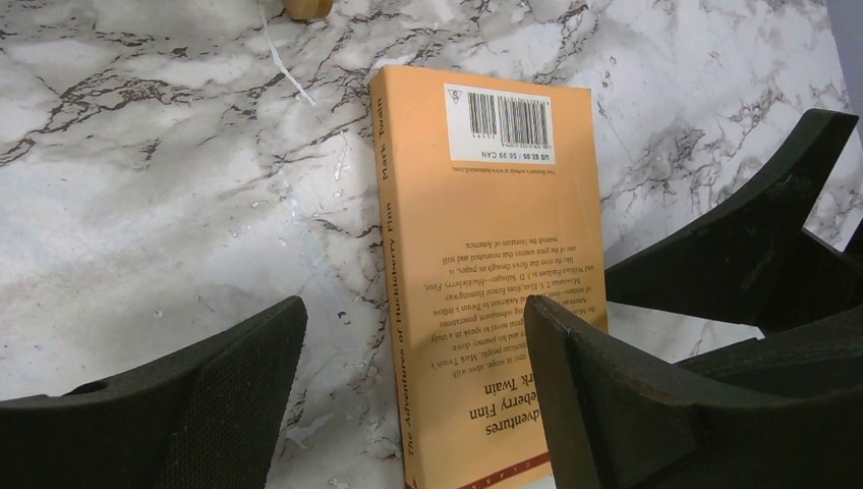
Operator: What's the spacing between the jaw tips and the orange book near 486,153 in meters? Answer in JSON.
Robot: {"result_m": 0.076}
